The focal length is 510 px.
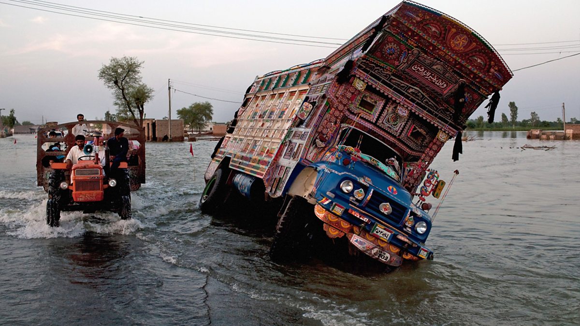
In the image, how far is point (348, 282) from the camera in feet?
23.9

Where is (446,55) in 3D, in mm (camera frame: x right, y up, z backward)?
(2582, 1780, -8398)

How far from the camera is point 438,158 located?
35.6 meters

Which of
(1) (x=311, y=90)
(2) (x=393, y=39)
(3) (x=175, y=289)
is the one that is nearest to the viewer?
(3) (x=175, y=289)

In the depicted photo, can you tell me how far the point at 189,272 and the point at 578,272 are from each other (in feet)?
20.7

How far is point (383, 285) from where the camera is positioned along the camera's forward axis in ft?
23.6

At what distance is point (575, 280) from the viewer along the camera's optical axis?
796cm

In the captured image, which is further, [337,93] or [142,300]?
[337,93]

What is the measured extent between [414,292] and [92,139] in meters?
9.57

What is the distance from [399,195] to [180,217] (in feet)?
21.6

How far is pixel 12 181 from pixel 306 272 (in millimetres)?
15379

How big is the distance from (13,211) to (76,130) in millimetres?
2527

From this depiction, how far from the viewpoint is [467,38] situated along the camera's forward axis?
8.27 m

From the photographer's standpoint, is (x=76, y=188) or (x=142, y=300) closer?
(x=142, y=300)

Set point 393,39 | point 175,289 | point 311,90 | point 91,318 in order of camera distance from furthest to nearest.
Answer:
point 311,90
point 393,39
point 175,289
point 91,318

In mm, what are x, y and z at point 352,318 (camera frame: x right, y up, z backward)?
(723, -1811, -5918)

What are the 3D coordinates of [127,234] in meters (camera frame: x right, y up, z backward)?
(-3.19, -1.42, -10.01)

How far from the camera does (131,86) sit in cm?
6788

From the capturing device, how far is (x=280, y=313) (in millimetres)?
6082

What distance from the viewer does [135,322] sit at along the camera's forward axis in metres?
5.66

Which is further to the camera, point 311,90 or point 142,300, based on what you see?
point 311,90

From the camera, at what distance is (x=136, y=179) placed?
1525 centimetres

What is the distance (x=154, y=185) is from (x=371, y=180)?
41.2 ft
